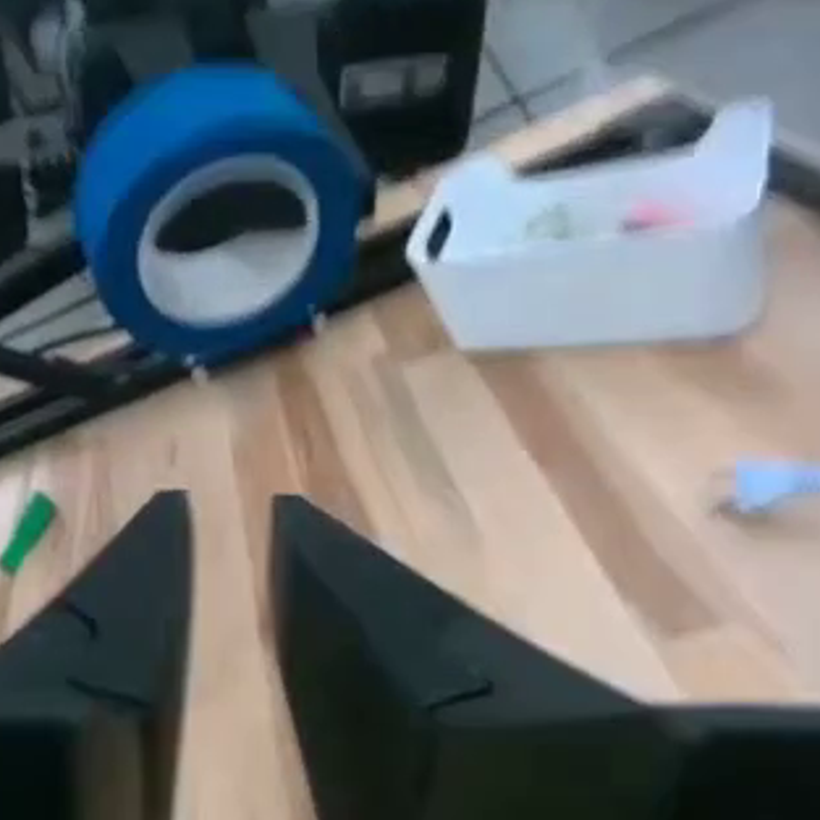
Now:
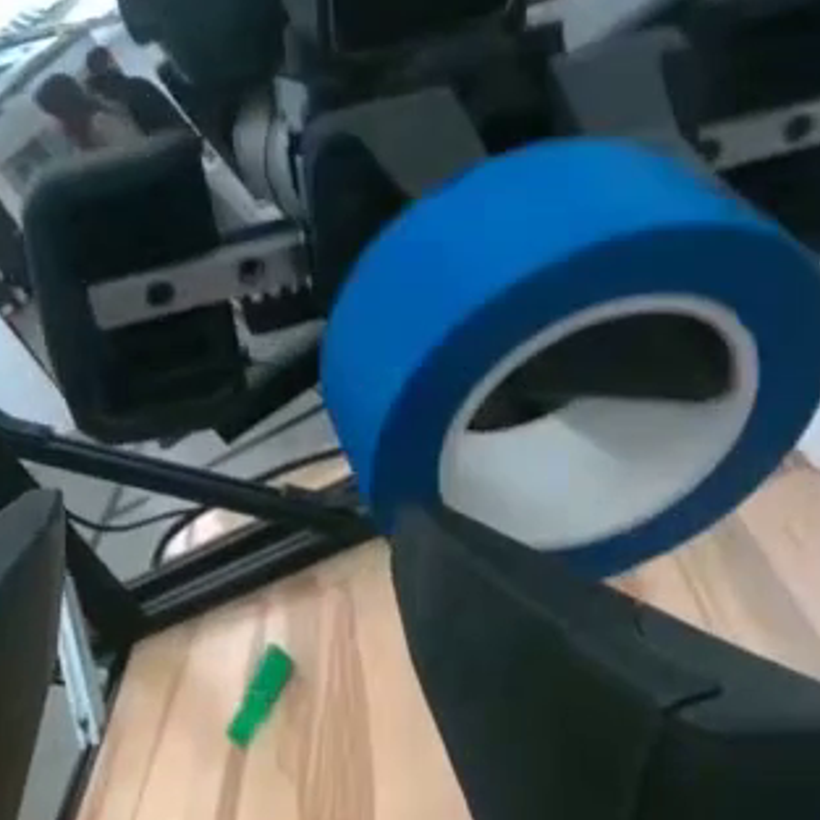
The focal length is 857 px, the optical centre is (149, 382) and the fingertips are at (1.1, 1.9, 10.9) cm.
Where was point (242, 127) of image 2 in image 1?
[38, 30]
